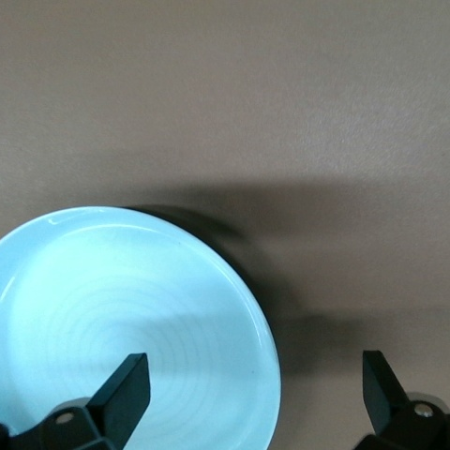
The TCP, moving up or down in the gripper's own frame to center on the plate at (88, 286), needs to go 2.0 cm up.
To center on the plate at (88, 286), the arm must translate left.
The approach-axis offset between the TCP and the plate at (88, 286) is 4.7 cm.
